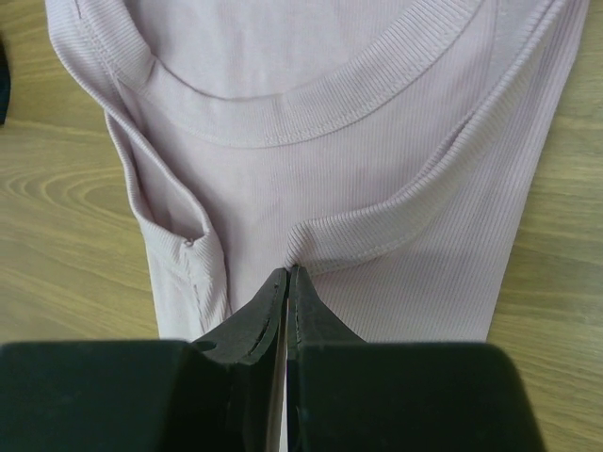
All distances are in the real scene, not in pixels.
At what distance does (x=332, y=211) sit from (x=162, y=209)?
0.112 metres

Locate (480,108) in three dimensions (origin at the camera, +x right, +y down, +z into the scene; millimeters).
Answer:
(64, -43, 134)

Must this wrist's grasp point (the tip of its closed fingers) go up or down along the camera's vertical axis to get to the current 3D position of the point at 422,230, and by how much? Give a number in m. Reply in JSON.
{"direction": "up", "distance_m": 0.019}

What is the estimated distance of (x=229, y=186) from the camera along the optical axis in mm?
206

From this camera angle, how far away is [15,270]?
379 mm

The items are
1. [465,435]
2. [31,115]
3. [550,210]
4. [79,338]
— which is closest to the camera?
[465,435]

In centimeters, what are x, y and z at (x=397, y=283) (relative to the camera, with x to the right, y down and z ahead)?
(4.2, 2.5, 16.9)

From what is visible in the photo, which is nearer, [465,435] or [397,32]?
[465,435]

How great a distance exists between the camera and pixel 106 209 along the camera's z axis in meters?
0.277

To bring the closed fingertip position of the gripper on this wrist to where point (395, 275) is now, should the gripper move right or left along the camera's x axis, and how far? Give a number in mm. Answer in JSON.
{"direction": "right", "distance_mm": 47}

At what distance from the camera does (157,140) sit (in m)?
0.224

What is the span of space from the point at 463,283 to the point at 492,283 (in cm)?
1.1

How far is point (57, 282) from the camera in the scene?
0.341 m

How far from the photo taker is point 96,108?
256mm

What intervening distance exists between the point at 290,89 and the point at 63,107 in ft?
0.659

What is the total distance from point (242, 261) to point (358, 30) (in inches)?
5.15

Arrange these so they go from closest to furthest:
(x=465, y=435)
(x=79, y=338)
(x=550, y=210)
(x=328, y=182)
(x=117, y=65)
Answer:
(x=465, y=435), (x=550, y=210), (x=328, y=182), (x=117, y=65), (x=79, y=338)

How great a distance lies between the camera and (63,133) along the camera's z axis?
0.282m

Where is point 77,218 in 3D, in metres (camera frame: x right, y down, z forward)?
(-0.183, -0.008, 0.300)

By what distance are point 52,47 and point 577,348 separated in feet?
1.183

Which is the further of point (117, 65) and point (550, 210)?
point (117, 65)

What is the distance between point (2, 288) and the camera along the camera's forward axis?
1.328 feet

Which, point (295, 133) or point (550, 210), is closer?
point (550, 210)

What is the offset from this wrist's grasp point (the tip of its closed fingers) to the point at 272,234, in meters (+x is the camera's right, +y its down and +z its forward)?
(-0.011, -0.016, 0.050)

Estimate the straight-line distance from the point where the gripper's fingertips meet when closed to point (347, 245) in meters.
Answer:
0.029

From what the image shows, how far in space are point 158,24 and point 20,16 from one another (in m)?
0.156

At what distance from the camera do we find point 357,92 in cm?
16.1
